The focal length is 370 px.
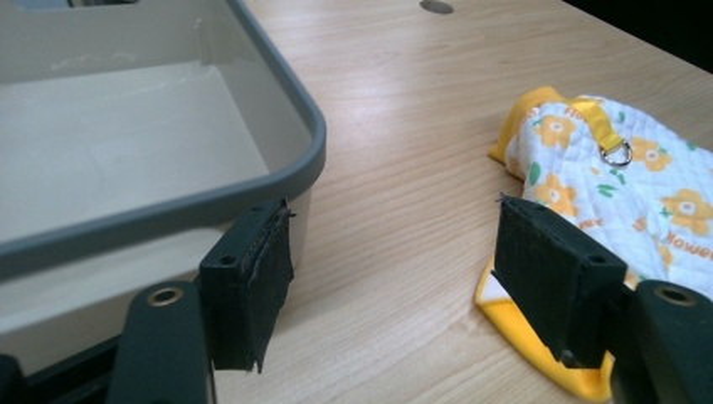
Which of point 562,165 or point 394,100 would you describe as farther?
point 394,100

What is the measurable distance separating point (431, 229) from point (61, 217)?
0.228 m

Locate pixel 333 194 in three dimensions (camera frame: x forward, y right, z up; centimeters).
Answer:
(25.4, -1.6, 0.5)

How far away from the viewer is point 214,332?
0.070m

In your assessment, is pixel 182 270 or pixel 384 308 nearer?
pixel 182 270

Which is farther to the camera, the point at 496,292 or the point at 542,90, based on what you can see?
the point at 542,90

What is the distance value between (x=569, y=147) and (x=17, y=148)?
0.372 m

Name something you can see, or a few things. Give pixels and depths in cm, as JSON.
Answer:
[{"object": "grey tub", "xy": [152, 127], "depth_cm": 27.7}]

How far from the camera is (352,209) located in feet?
0.808

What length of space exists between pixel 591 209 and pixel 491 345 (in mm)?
101

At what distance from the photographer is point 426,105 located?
0.341m

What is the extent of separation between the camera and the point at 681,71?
46.2 cm

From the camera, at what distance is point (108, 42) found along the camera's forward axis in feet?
0.984

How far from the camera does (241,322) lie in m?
0.070

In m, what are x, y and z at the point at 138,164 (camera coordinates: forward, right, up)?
(0.251, -0.151, 0.026)

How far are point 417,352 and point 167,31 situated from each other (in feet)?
1.056

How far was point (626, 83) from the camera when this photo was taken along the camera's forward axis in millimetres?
423

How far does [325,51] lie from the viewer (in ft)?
1.272
